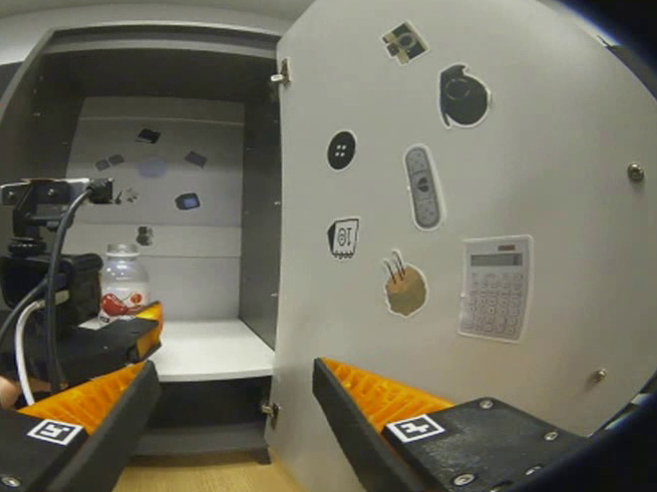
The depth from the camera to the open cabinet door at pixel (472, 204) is 161 mm.
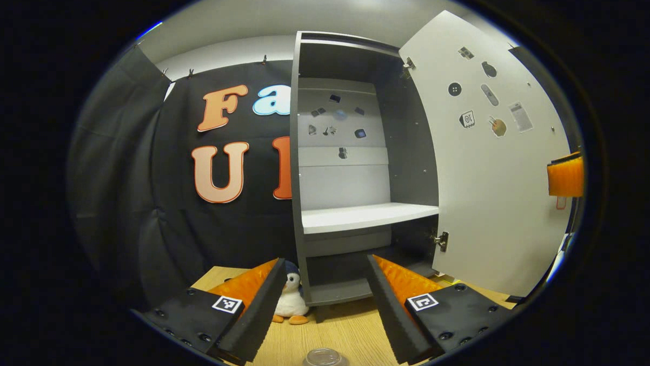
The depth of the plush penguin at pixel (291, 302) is 346 mm.
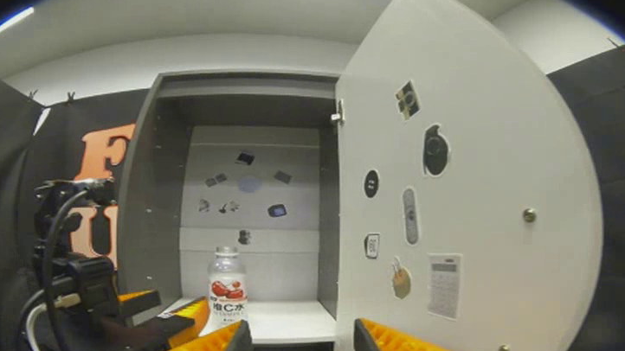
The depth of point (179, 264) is 655 mm.
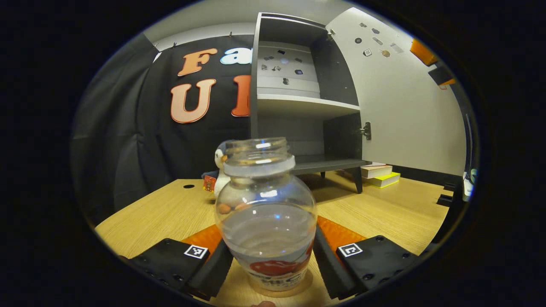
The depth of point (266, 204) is 74 mm.
